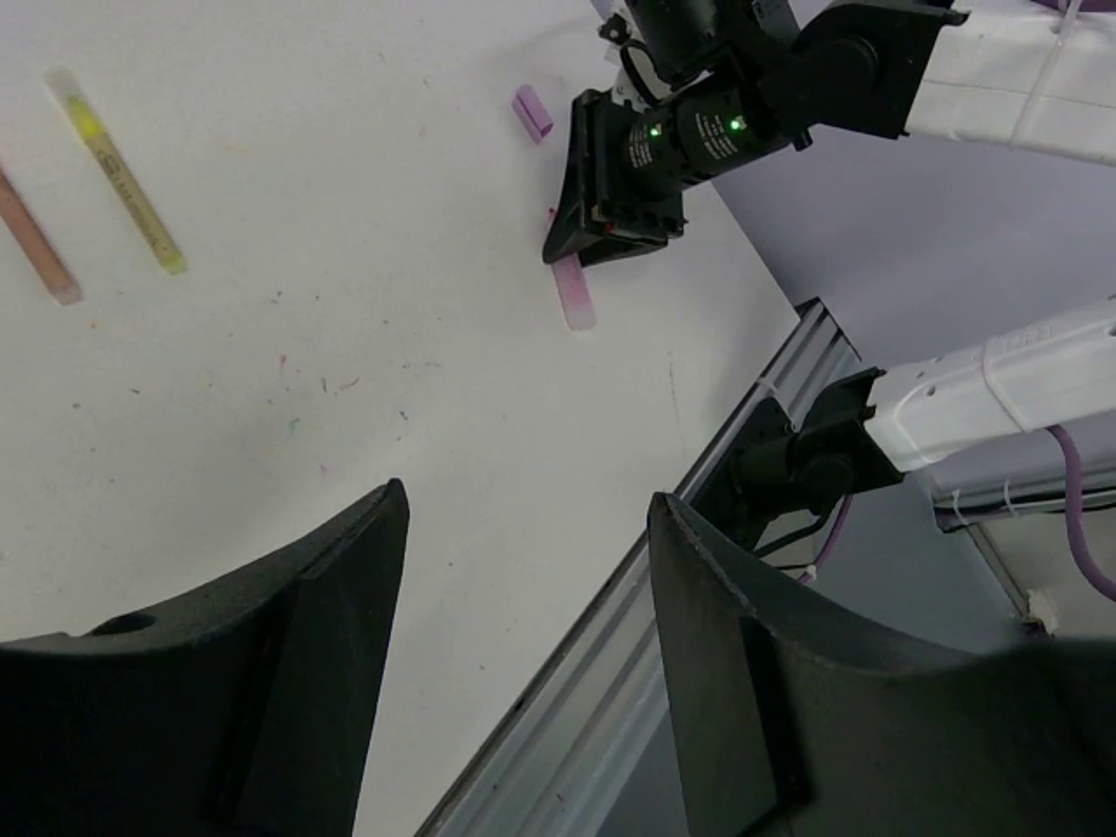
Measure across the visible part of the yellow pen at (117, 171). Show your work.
Real span ≈ 12.6 cm
Edges: (53, 69), (180, 272)
Apparent span = √((180 - 53)² + (272 - 69)²) = 239 px
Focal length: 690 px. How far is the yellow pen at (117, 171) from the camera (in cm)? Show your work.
Depth = focal length · real span / apparent span = 690 · 12.6 / 239 = 36.4 cm
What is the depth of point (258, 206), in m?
0.413
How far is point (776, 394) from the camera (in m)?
0.679
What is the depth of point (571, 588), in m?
0.473
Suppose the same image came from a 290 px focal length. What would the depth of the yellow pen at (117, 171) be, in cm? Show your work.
Depth = focal length · real span / apparent span = 290 · 12.6 / 239 = 15.3 cm
